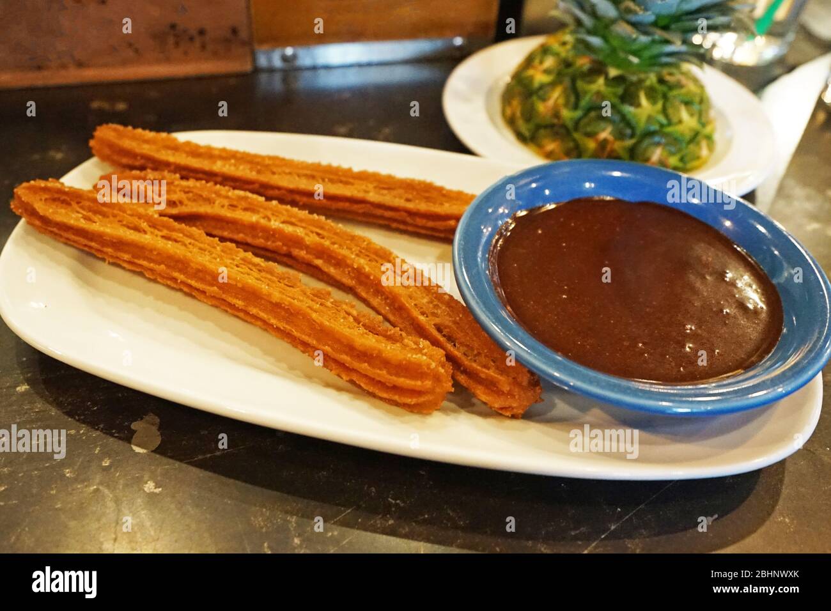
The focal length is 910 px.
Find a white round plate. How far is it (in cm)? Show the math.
Position in the image: (502, 143)
Edge pixels: (442, 96), (773, 143)
Size in the image = √((773 − 442)² + (143 − 96)²) = 334 px
Physical size ≈ 17.0 cm
Distance = focal length × physical size ÷ size in the image = 910 × 17.0 ÷ 334 = 46.3 cm
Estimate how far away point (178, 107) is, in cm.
48.4
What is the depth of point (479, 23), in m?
0.534
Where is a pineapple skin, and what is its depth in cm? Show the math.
Position in the image: (606, 110)
Edge pixels: (505, 88), (713, 131)
Size in the image = √((713 − 505)² + (131 − 88)²) = 212 px
Physical size ≈ 10.0 cm
Distance = focal length × physical size ÷ size in the image = 910 × 10.0 ÷ 212 = 42.9 cm
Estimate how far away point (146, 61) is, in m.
0.491
